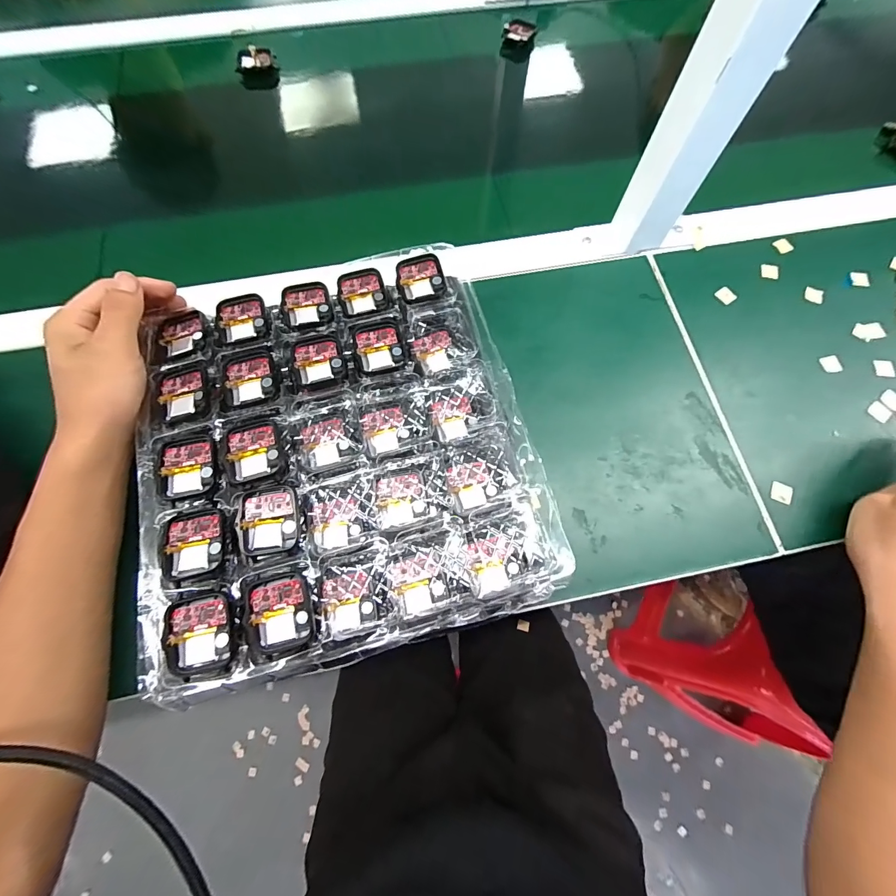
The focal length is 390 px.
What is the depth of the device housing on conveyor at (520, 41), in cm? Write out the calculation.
Edge pixels: (518, 18), (518, 63)
Real size ≈ 5.8 cm
Size in the image = 63 - 18 = 45 px
Depth = focal length * real size / size in the image = 390 * 5.8 / 45 = 50.3 cm
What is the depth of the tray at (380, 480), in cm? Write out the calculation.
Edge pixels: (136, 618), (560, 515)
Real size ≈ 30.9 cm
Size in the image = sqrt((560 - 136)^2 + (618 - 515)^2) = 436 px
Depth = focal length * real size / size in the image = 390 * 30.9 / 436 = 27.6 cm
